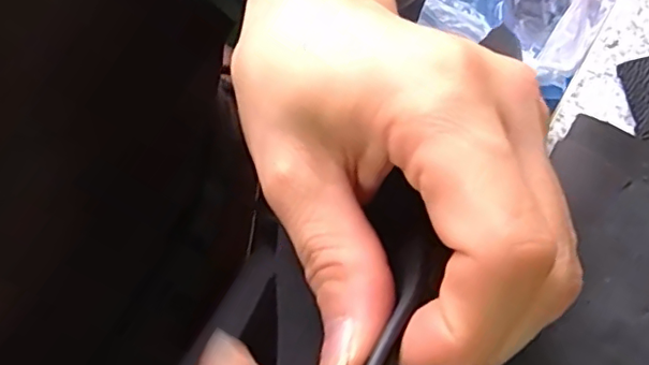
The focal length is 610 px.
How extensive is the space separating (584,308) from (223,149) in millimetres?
184

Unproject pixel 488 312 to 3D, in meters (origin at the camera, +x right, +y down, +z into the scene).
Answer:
(0.028, 0.022, 0.101)

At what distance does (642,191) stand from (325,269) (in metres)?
0.177

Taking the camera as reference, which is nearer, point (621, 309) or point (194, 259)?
point (621, 309)

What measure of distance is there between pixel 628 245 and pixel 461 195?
170mm

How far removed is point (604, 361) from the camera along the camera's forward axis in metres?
0.232

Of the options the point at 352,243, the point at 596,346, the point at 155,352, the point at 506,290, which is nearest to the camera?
the point at 506,290

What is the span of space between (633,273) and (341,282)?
164mm

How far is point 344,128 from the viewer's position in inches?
4.94

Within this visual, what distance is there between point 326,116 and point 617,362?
0.178 metres

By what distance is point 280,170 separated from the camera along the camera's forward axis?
136mm

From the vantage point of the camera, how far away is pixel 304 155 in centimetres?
13.5

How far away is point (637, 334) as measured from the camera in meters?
0.232

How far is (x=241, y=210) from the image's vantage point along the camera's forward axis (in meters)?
0.321

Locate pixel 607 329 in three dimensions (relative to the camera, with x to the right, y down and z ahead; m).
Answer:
(0.114, 0.059, 0.234)

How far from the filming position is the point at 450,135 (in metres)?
0.105

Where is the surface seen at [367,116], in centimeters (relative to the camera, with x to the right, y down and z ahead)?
(0.8, -1.3, 11.8)

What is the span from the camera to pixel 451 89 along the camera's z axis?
10.8 centimetres

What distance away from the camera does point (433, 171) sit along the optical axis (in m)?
0.106

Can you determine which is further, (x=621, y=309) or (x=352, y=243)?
(x=621, y=309)

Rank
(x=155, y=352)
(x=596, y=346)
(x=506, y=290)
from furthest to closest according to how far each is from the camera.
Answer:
(x=155, y=352) > (x=596, y=346) > (x=506, y=290)

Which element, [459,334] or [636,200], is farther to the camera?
[636,200]
